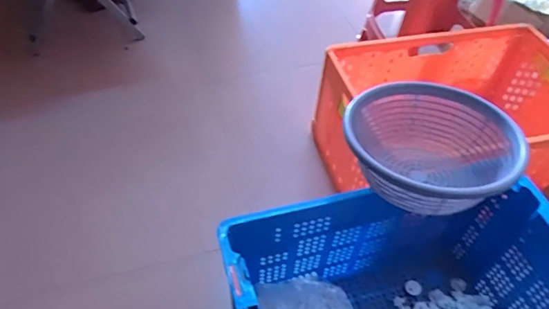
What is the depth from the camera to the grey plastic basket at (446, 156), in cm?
80.4
